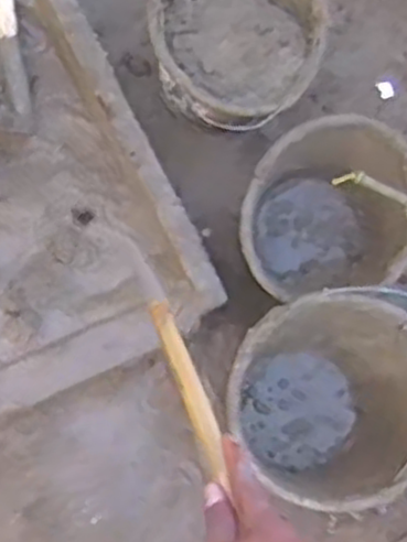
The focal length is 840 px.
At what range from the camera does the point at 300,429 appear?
1355 mm

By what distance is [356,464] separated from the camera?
1266 mm

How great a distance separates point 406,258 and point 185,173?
17.29 inches

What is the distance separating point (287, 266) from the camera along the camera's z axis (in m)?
1.448

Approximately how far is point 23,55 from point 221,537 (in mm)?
1053

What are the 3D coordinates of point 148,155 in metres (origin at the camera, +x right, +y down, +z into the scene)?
(-0.088, -0.182, 1.320)

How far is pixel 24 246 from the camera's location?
132.5 centimetres

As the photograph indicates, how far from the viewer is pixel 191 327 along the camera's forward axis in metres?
1.272

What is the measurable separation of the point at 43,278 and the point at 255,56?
48.7cm

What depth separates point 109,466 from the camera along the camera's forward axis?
1304mm

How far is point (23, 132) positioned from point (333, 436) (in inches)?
27.94

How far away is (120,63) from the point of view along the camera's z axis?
1.511 metres

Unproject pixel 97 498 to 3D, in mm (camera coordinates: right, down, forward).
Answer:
(-165, 351, 1296)

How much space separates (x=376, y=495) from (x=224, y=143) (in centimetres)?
64.6

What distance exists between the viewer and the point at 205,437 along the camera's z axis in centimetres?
70.6

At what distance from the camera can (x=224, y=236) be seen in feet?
4.788

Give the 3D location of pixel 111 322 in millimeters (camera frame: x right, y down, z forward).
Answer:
(-142, 79, 1286)
